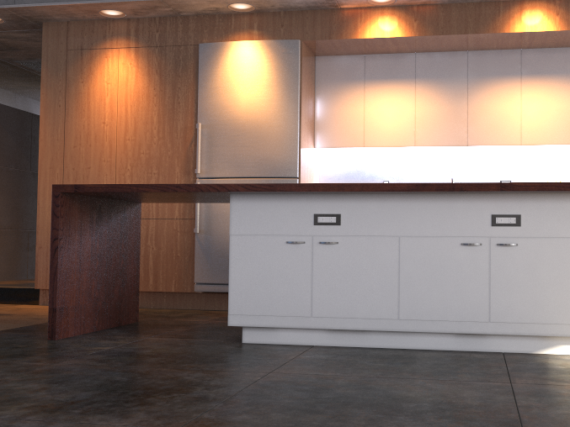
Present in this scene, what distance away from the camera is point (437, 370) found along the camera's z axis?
357cm

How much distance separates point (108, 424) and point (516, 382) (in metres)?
1.78

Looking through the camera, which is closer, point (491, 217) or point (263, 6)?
point (491, 217)

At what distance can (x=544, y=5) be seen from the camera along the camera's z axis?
6177 millimetres

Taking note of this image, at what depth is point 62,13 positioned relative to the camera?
7.05 m

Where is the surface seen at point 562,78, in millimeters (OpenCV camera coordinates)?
(2522, -1233, 6633)

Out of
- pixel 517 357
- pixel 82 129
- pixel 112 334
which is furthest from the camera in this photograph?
pixel 82 129

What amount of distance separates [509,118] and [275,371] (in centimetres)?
415

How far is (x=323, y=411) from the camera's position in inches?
106

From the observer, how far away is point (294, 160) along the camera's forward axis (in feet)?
21.7

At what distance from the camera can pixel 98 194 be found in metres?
4.89

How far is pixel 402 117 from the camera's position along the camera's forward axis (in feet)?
22.9

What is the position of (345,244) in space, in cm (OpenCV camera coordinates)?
(36, 18, 438)

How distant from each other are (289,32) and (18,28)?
2.81 m

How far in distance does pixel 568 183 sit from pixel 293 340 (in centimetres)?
183

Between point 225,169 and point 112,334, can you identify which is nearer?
point 112,334

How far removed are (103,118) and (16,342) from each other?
10.1ft

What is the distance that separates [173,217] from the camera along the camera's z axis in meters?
6.93

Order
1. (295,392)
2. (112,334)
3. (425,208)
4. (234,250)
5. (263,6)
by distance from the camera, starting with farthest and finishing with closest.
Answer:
1. (263,6)
2. (112,334)
3. (234,250)
4. (425,208)
5. (295,392)

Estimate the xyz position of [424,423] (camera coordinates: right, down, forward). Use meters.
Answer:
(0.47, 0.71, 2.50)

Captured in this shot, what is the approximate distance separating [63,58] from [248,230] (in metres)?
3.69

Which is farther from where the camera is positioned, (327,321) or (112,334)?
(112,334)

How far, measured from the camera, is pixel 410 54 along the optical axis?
6.99 meters
